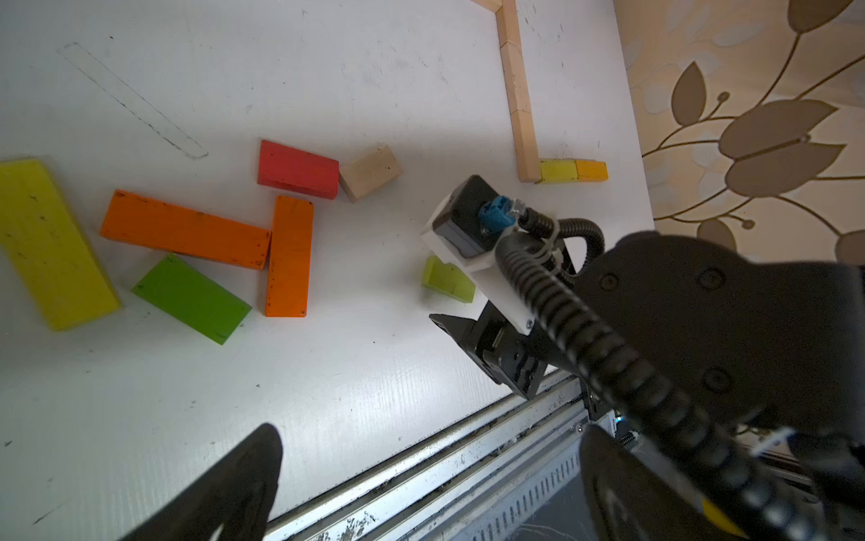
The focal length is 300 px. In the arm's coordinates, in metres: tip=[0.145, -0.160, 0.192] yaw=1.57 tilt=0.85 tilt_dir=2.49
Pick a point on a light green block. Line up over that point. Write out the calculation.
Light green block: at (446, 278)
Where the gripper would land: (304, 372)
Offset right in the picture ≈ 0.129 m
Offset up in the picture ≈ 0.078 m
Picture right, in the arm's axes = (cos(yaw), sin(yaw)) = (cos(1.57), sin(1.57)) = (0.001, 1.000)
Picture up, in the arm's axes = (-sin(yaw), cos(yaw)) = (-1.000, 0.001)
Move = offset right × picture right + offset up × picture up = 0.129 × (0.001, 1.000) + 0.078 × (-1.000, 0.001) = (-0.078, 0.129) m
Target = tip + move = (0.145, -0.160) + (-0.078, 0.129) = (0.067, -0.031) m
Distance to move = √((-0.078)² + 0.129²) = 0.151 m
Lined up to begin with (within 0.02 m)? 0.151 ≥ 0.02, so no
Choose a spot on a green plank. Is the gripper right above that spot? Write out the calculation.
Green plank: at (175, 288)
Where the gripper would land: (304, 372)
Offset right in the picture ≈ -0.085 m
Offset up in the picture ≈ 0.057 m
Picture right, in the arm's axes = (cos(yaw), sin(yaw)) = (cos(1.57), sin(1.57)) = (0.001, 1.000)
Picture up, in the arm's axes = (-sin(yaw), cos(yaw)) = (-1.000, 0.001)
Move = offset right × picture right + offset up × picture up = -0.085 × (0.001, 1.000) + 0.057 × (-1.000, 0.001) = (-0.057, -0.085) m
Target = tip + move = (0.145, -0.160) + (-0.057, -0.085) = (0.088, -0.245) m
Distance to move = √((-0.057)² + (-0.085)²) = 0.102 m
Lined up (within 0.02 m)? 0.102 ≥ 0.02, so no
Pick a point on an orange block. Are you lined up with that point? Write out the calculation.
Orange block: at (148, 222)
Where the gripper would land: (304, 372)
Offset right in the picture ≈ -0.102 m
Offset up in the picture ≈ 0.095 m
Picture right, in the arm's axes = (cos(yaw), sin(yaw)) = (cos(1.57), sin(1.57)) = (0.001, 1.000)
Picture up, in the arm's axes = (-sin(yaw), cos(yaw)) = (-1.000, 0.001)
Move = offset right × picture right + offset up × picture up = -0.102 × (0.001, 1.000) + 0.095 × (-1.000, 0.001) = (-0.095, -0.102) m
Target = tip + move = (0.145, -0.160) + (-0.095, -0.102) = (0.050, -0.262) m
Distance to move = √((-0.095)² + (-0.102)²) = 0.139 m
Lined up (within 0.02 m)? 0.139 ≥ 0.02, so no
